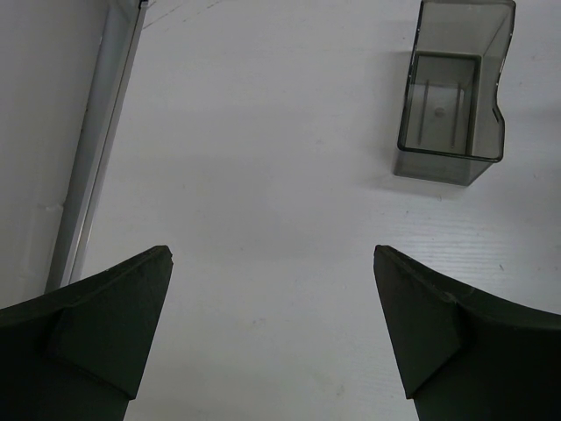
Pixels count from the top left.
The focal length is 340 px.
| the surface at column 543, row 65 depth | 0.347 meters |
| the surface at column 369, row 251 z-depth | 0.323 meters |
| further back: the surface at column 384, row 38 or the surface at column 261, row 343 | the surface at column 384, row 38 |
